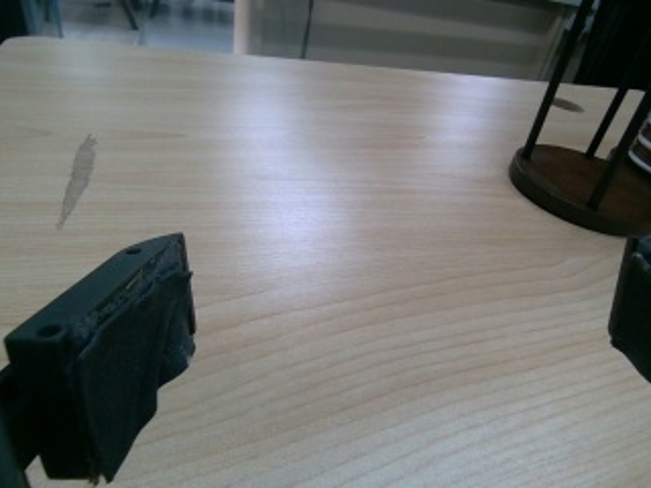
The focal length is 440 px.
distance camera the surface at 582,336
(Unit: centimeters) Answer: 19 cm.
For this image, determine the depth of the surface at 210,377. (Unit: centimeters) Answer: 15 cm.
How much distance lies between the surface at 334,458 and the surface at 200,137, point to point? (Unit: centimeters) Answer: 22 cm.
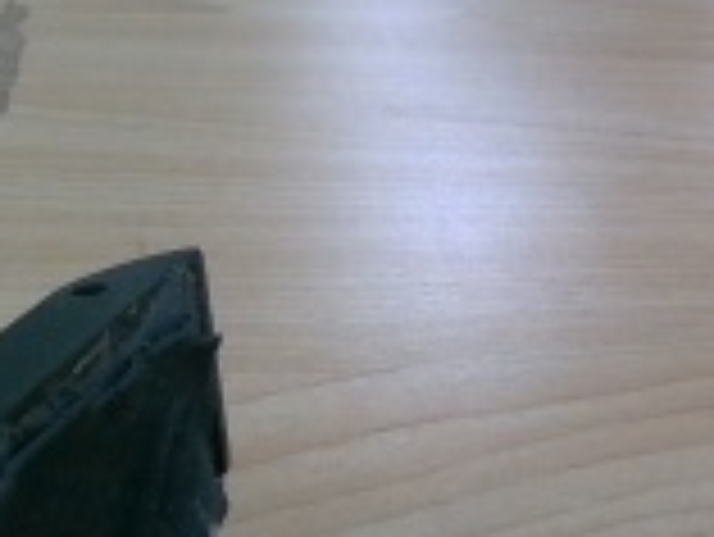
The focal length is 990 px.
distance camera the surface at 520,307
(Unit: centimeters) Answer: 20 cm.
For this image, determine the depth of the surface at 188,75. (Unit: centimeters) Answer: 26 cm.
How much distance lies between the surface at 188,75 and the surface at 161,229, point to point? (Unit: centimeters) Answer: 6 cm.
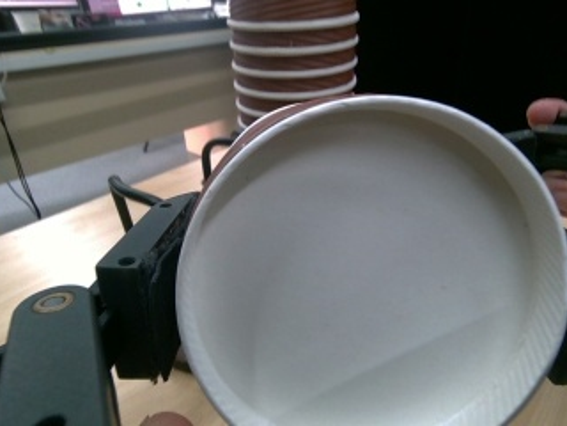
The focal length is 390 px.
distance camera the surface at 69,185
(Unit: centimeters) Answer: 208 cm.
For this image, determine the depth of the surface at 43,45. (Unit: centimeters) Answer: 98 cm.
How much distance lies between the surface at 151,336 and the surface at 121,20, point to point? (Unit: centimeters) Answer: 198 cm.
